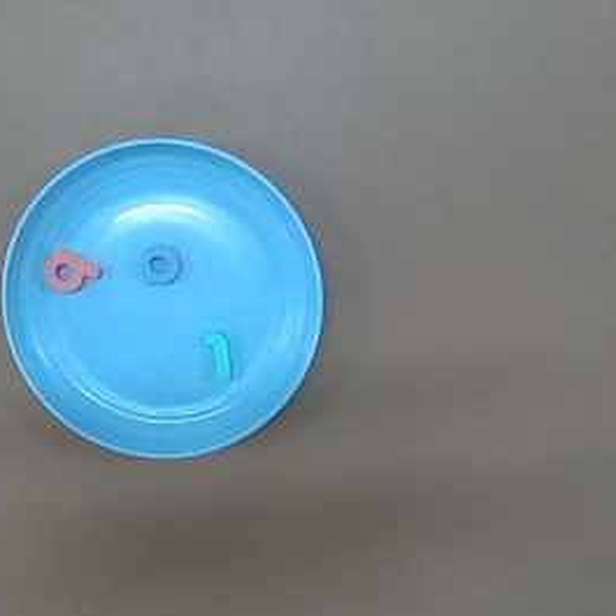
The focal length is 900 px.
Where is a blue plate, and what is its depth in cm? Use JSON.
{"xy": [161, 268], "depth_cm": 56.8}
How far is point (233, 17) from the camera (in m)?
0.542
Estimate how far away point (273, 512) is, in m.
0.608
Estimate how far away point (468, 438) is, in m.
0.596
